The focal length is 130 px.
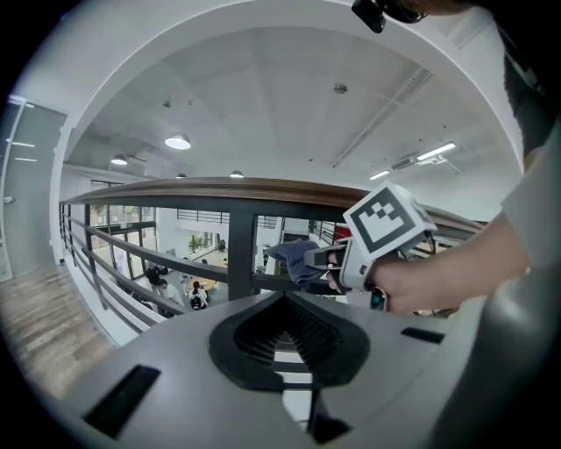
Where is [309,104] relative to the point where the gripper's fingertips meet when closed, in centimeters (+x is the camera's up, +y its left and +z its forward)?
(305.3, -66.6, 248.9)

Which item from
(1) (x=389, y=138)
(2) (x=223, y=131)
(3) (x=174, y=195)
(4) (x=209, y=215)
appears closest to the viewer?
(3) (x=174, y=195)

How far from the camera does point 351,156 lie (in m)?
4.62

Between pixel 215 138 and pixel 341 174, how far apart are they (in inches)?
226.86

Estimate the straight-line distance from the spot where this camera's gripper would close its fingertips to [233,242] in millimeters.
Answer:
226

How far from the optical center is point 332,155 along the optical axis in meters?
5.07

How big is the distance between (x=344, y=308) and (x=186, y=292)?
643.0 cm

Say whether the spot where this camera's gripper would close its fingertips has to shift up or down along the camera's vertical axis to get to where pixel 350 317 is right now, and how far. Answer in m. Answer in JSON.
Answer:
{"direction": "down", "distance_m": 0.038}

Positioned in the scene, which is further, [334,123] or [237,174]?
[237,174]

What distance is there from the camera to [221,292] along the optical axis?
5259mm

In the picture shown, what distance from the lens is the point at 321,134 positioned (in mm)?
3824

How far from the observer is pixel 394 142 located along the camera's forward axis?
2.91m

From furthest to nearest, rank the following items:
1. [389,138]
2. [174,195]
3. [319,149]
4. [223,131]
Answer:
[319,149]
[223,131]
[389,138]
[174,195]

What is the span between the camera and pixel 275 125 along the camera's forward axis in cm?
363.1

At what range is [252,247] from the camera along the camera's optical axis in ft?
0.98

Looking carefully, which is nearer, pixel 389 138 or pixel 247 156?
pixel 389 138

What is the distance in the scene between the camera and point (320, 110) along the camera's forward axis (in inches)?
107.23

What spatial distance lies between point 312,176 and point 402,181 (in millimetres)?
4145

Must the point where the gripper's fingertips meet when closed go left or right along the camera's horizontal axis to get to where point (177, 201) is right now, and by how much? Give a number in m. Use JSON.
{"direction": "left", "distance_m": 0.291}

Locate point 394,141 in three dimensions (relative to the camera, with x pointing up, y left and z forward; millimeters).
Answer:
(2494, -3333, 2870)

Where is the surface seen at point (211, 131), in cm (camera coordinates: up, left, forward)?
(318.8, 242.2, 362.7)

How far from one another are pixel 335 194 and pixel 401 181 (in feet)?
22.32

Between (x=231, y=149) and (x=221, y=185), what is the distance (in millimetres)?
6124

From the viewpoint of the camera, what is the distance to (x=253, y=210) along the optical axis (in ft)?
0.95

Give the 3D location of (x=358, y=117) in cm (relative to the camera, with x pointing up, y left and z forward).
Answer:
(280.5, -197.9, 259.0)

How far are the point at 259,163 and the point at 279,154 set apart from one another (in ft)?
3.63

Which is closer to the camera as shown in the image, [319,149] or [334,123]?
[334,123]
